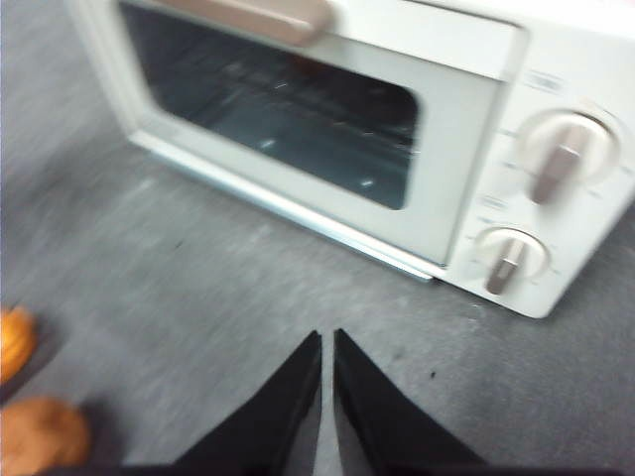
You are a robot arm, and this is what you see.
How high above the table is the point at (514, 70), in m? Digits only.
0.181

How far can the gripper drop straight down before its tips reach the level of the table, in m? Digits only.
0.166

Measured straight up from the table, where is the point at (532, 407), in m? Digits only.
0.000

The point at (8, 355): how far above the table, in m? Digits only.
0.025

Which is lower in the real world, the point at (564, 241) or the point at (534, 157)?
point at (564, 241)

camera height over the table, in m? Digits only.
0.280

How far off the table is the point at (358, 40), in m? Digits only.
0.175

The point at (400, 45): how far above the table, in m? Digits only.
0.178

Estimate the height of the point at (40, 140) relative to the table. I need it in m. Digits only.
0.000

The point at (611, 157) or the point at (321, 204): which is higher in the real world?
point at (611, 157)

